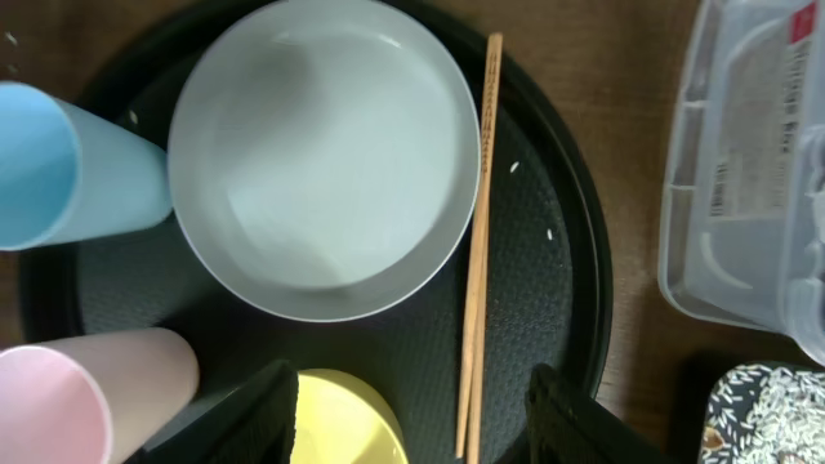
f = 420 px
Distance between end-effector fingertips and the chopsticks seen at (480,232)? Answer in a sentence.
It measures 5.8 inches.
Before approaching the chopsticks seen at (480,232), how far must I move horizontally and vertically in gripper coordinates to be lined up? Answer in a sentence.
Move 1.5 inches right and 1.0 inches down.
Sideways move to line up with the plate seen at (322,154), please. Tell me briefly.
Approximately 2.2 inches left.
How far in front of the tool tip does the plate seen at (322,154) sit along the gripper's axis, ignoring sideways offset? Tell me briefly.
7.3 inches along the approach axis.
